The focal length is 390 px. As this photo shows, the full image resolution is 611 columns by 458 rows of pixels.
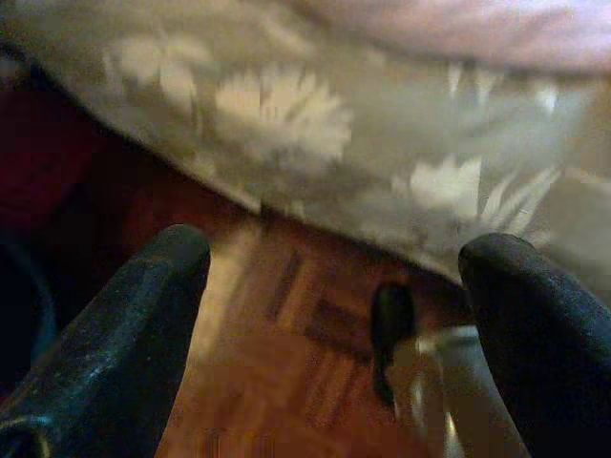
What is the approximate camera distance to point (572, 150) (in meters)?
0.252

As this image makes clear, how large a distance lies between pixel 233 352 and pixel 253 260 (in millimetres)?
156

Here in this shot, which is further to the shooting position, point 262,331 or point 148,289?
point 262,331

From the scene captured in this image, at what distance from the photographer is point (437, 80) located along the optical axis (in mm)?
246

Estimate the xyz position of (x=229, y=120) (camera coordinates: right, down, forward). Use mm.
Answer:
(-58, -79, 281)

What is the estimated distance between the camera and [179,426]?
636 mm

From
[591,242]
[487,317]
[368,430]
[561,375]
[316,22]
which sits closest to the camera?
[561,375]

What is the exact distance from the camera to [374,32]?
0.757 ft

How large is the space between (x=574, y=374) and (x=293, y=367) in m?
0.618

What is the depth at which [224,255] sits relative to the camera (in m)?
0.664

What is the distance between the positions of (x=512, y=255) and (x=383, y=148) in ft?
0.640

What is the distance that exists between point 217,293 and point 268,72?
1.528 ft

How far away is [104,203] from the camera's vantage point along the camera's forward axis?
29.95 inches

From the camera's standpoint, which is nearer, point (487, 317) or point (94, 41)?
point (487, 317)

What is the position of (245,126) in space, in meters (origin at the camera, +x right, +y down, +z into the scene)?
(-0.046, -0.075, 0.280)

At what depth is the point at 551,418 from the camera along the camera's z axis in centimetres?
6.7

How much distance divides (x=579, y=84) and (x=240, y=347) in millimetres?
573

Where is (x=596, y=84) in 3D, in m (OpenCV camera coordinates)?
(0.180, -0.091, 0.241)

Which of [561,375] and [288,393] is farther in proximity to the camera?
[288,393]

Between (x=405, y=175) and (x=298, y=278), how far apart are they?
0.412m

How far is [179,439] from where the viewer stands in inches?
25.20

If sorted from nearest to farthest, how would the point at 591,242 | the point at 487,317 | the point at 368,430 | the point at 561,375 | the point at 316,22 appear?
1. the point at 561,375
2. the point at 487,317
3. the point at 316,22
4. the point at 591,242
5. the point at 368,430

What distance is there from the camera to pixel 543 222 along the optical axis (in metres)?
0.264
